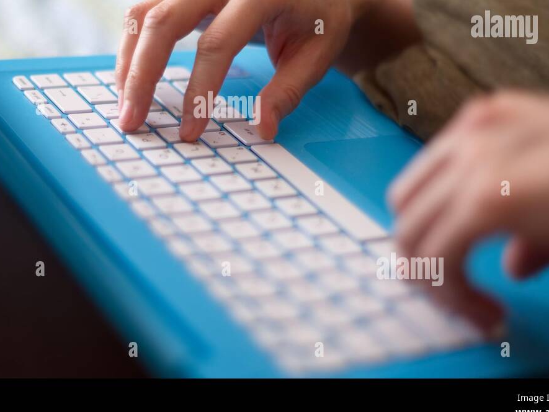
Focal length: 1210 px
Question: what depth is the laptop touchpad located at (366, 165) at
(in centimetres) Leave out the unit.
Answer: 59.4

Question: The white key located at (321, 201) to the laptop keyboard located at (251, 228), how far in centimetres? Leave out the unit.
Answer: 4.3

